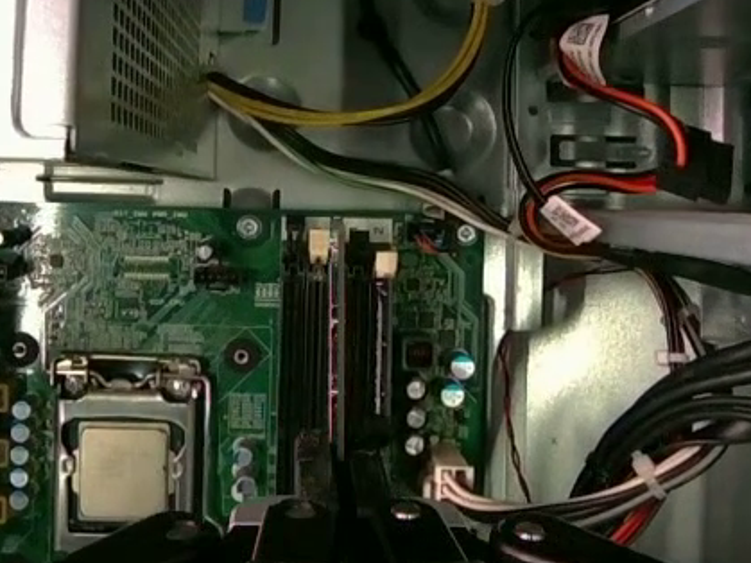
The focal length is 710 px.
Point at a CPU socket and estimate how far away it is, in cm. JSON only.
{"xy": [131, 447], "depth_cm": 23.2}
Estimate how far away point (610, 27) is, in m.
0.179
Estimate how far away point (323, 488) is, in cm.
12.7
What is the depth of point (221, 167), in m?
0.249
